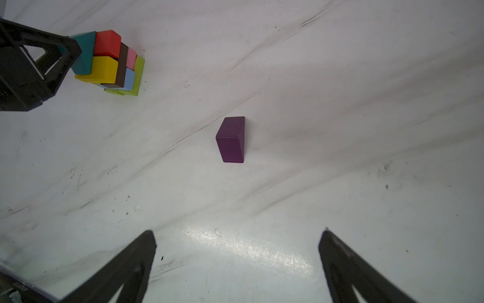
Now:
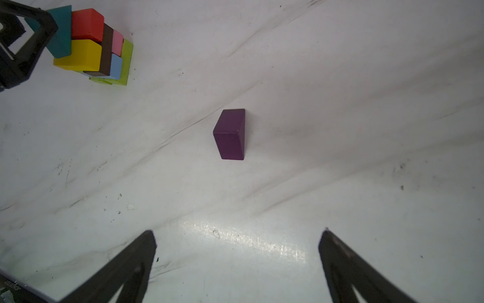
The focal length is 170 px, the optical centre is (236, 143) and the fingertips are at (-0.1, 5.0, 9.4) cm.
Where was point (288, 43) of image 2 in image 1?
[283, 59]
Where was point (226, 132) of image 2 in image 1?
[227, 137]
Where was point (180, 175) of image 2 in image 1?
[184, 178]
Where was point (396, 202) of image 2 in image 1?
[382, 200]
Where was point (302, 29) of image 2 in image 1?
[295, 47]
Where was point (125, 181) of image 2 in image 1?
[134, 184]
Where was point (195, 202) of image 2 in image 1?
[199, 203]
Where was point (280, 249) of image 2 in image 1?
[277, 246]
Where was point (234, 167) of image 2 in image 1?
[235, 169]
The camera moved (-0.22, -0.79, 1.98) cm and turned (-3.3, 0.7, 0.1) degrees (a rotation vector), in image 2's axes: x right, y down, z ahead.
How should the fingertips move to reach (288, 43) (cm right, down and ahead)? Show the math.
In image 1: (283, 59)
Lens distortion: small
Without the rotation = (283, 59) rotated by (3.3, -0.7, -0.1) degrees = (282, 47)
Parallax in x = 282 - 288 = -6 px, too small to triangulate
Estimated depth ~ 19.4 cm
Right of the camera ~ 6.0 cm
Down from the camera ~ -10.7 cm
From the fingertips = (right, down, depth) - fingertips = (6.0, -10.7, 19.4) - (-0.1, 5.0, 9.4) = (6.1, -15.7, 10.0) cm
Would closing now pinch that exact spot? no
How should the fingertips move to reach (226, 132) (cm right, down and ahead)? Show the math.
In image 1: (227, 137)
Lens distortion: small
Without the rotation = (227, 137) rotated by (3.3, -0.7, -0.1) degrees = (225, 127)
Parallax in y = 127 - 132 = -5 px, too small to triangulate
Estimated depth ~ 17.9 cm
Right of the camera ~ -1.1 cm
Down from the camera ~ -1.0 cm
From the fingertips = (right, down, depth) - fingertips = (-1.1, -1.0, 17.9) - (-0.1, 5.0, 9.4) = (-1.0, -6.0, 8.5) cm
Would closing now pinch that exact spot? no
